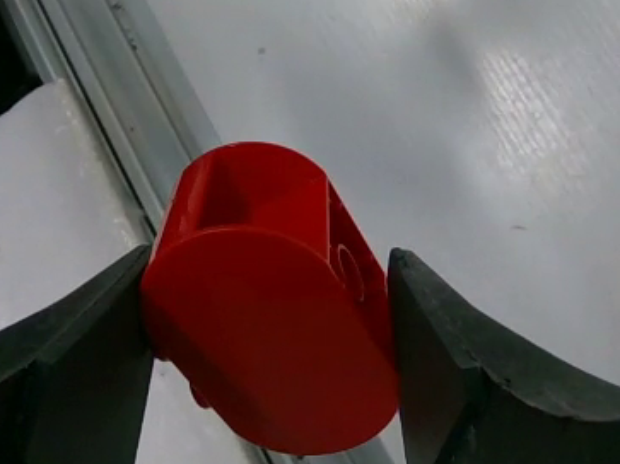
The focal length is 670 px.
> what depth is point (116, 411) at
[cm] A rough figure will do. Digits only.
11
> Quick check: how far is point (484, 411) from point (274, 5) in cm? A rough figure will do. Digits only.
31
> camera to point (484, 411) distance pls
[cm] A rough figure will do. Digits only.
8
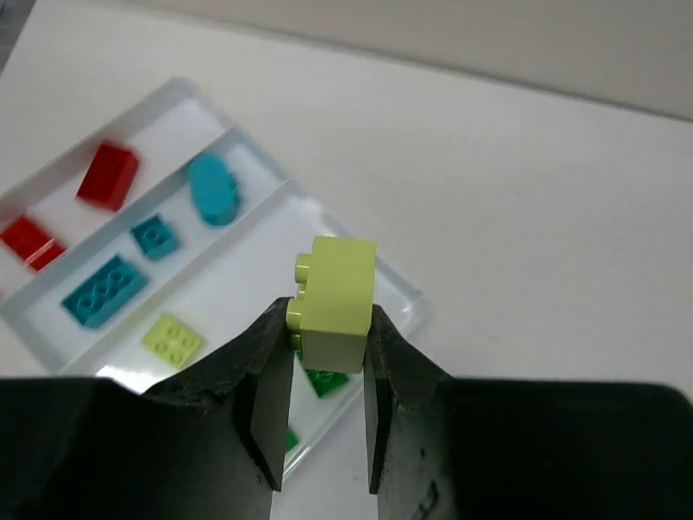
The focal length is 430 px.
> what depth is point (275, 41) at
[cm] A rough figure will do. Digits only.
50
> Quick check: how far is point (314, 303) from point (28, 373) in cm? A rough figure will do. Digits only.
37
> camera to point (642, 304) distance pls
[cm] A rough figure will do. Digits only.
45
